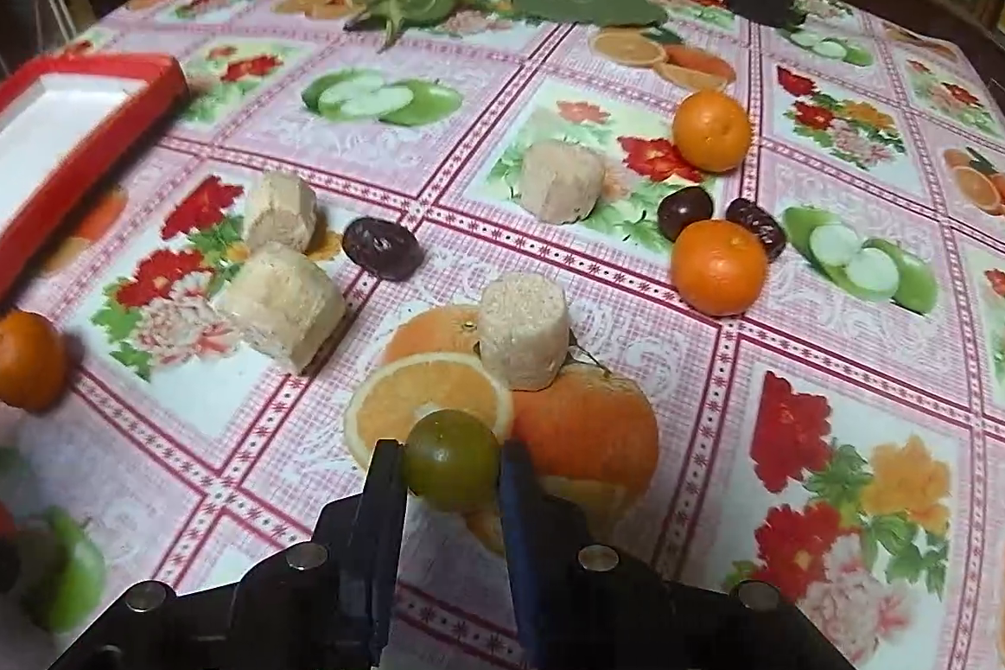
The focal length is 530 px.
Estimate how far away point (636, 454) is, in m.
0.140
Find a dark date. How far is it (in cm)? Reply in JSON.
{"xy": [379, 247], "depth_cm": 17.0}
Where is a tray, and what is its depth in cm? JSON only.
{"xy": [5, 188], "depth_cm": 23.9}
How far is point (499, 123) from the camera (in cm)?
22.6
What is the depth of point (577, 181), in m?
0.174
